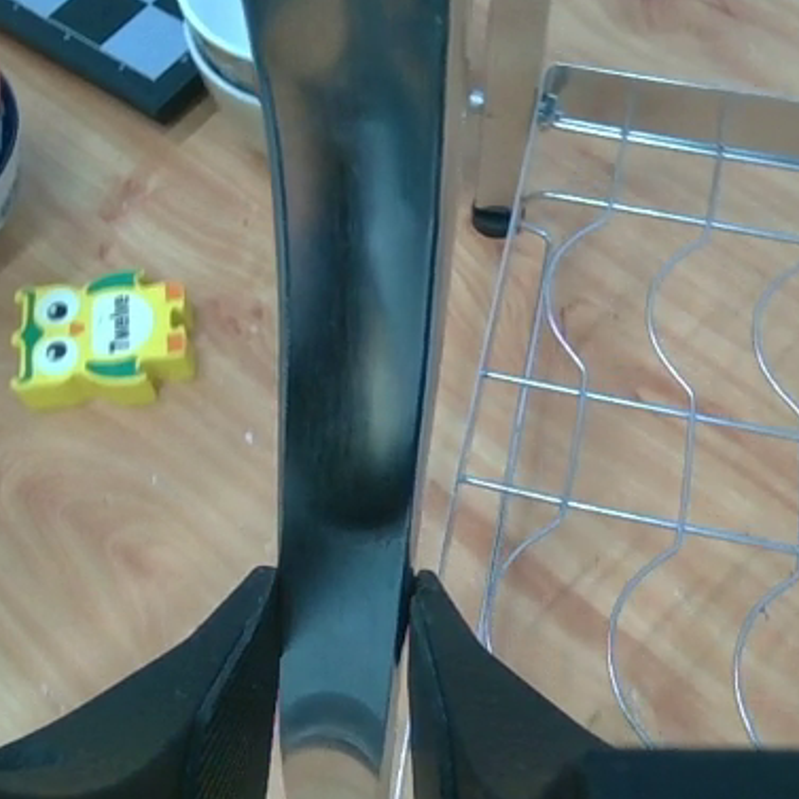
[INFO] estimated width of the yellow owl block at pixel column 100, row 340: 0.069m
